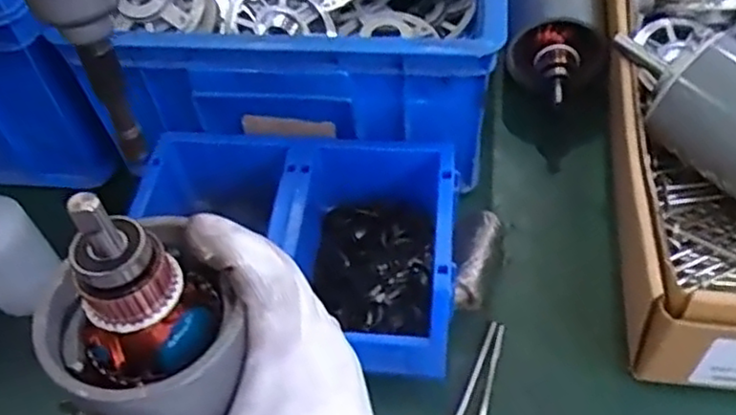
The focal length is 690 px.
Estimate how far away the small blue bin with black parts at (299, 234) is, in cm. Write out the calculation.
Endpoints: (366, 143), (368, 372)
Real size ≈ 15.5 cm
Apparent size = √((368 − 366)² + (372 − 143)²) = 229 px
Depth = focal length × real size ÷ apparent size = 690 × 15.5 ÷ 229 = 46.7 cm
